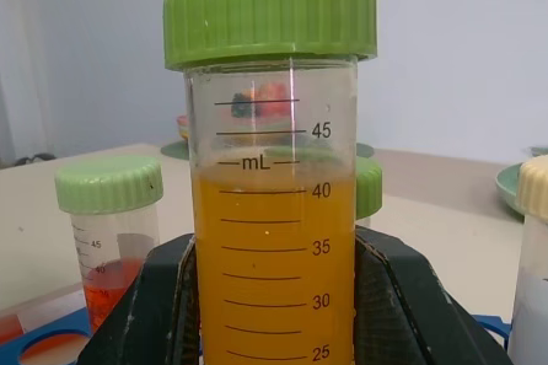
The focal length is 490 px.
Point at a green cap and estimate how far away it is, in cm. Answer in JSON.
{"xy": [295, 7], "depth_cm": 6.9}
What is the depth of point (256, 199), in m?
0.076
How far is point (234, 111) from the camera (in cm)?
7.5
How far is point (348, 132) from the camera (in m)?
0.080
